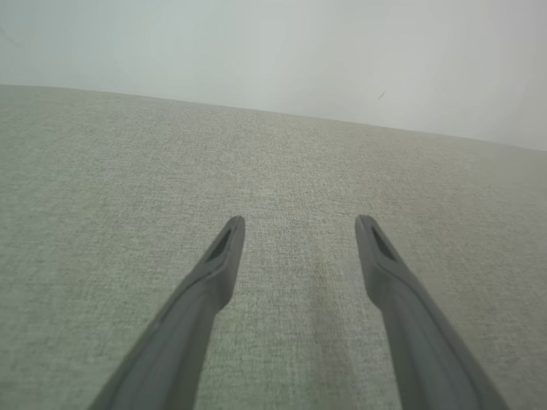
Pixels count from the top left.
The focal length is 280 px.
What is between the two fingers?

Nothing but the bare surface behind.

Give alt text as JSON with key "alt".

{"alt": "Two dark gripper fingers over an empty, textured grey-green surface with a pale area behind"}

The pale wall seen at [297, 52] — depth?

43.9 cm

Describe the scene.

Two dark grey gripper fingers reach in from the bottom of the view over a plain, grey-green surface with a fine texture. A smooth, pale area lies beyond its far edge. Nothing is held between the fingers, and no loose objects stand out.

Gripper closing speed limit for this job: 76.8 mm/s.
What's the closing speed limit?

The gripper closing speed limit is 76.8 mm/s.

